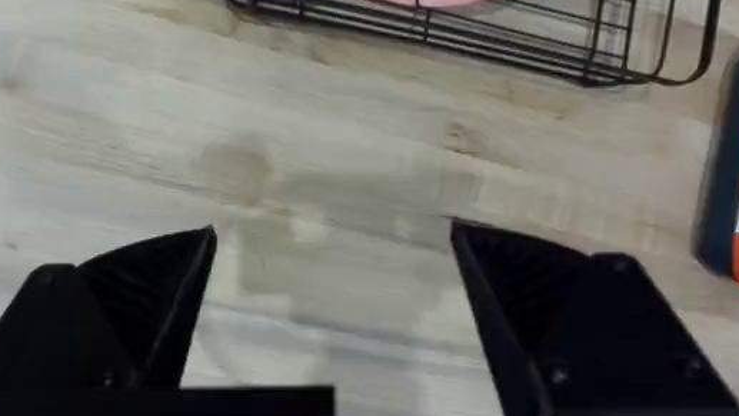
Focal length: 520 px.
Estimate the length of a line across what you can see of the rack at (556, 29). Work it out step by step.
Physical size ≈ 36.7 cm
Edges: (252, 15), (719, 15)
Size in pixels = 719 - 252 = 467 px
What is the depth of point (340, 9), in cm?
45.3
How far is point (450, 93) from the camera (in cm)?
46.5
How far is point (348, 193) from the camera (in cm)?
45.4
